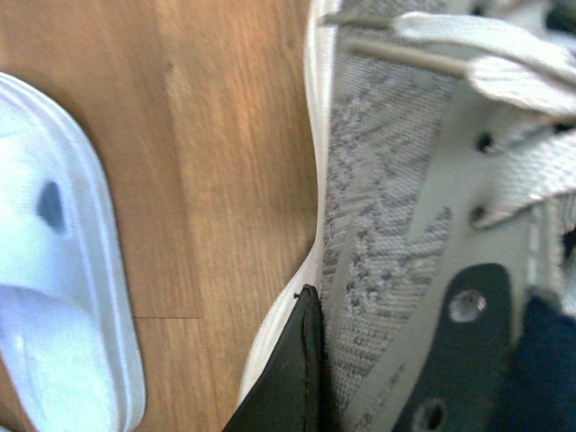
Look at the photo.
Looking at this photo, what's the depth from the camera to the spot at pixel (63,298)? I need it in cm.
18
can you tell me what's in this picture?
a close-up of a grey lace-up shoe on a brown wood-look floor, with part of a pale bluish-white object on the left and dark gripper parts at the bottom.
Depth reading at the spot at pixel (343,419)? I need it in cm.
7
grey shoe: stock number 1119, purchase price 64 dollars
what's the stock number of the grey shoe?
the grey shoe's stock number is 1119.
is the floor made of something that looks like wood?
yes, it has a brown wood grain look.
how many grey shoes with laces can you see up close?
just one
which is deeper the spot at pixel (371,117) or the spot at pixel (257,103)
spot at pixel (257,103)
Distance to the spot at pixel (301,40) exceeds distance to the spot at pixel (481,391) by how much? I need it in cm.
11
